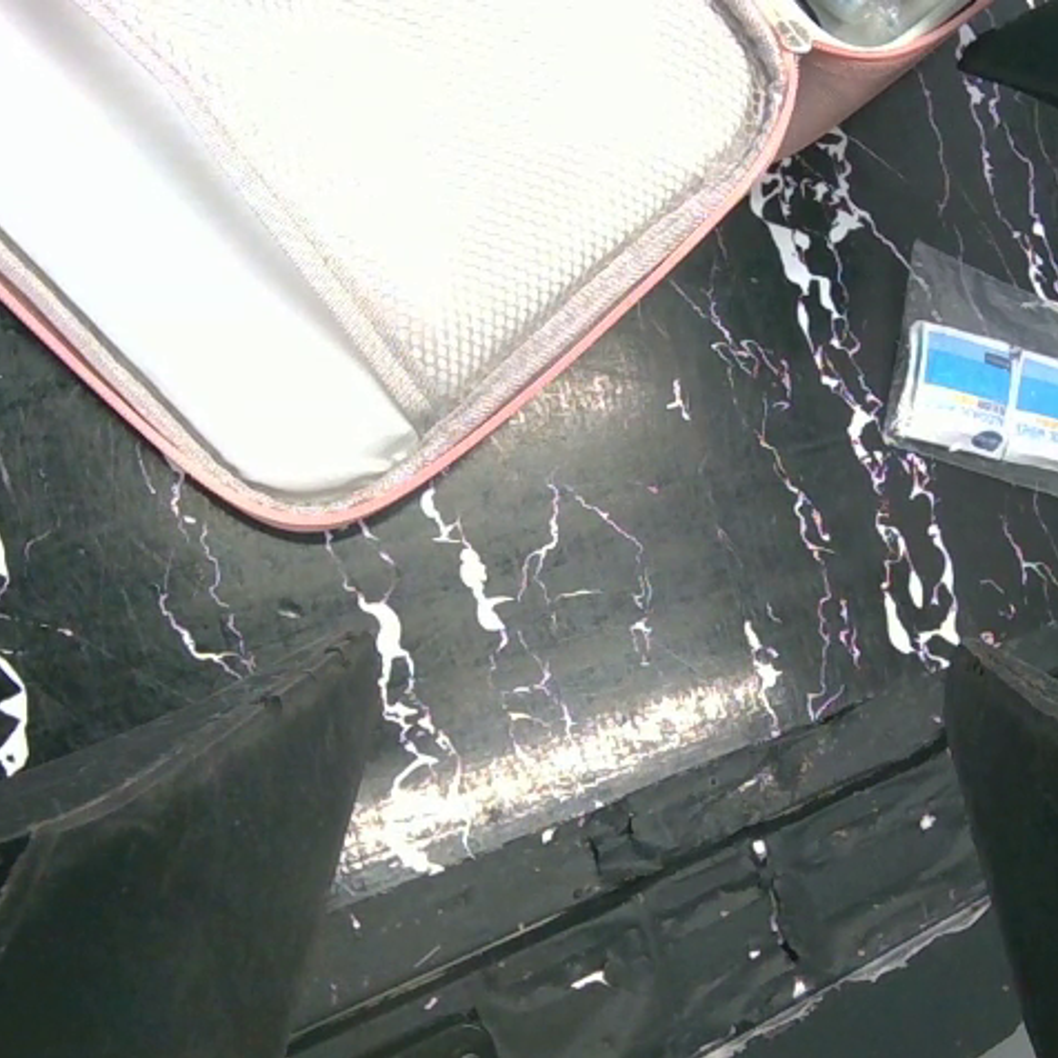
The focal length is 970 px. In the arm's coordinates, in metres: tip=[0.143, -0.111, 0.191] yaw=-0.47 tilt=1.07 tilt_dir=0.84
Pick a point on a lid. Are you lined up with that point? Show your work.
Lid: pixel (414, 201)
Where the gripper would land if it went straight down: (423, 665)
Gap right in the image ≈ -0.018 m
Gap up in the image ≈ 0.129 m
Image right, in the arm's axes = (cos(yaw), sin(yaw)) = (cos(-0.47), sin(-0.47)) = (0.892, -0.453)
Image up, in the arm's axes = (-sin(yaw), cos(yaw)) = (0.453, 0.892)
Move = gap right × image right + gap up × image up = -0.018 × (0.892, -0.453) + 0.129 × (0.453, 0.892) = (0.042, 0.123) m
New position = tip + move = (0.143, -0.111) + (0.042, 0.123) = (0.185, 0.012) m
Length of the move = √(0.042² + 0.123²) = 0.130 m
Lined up (within 0.02 m)? 0.130 ≥ 0.02, so no
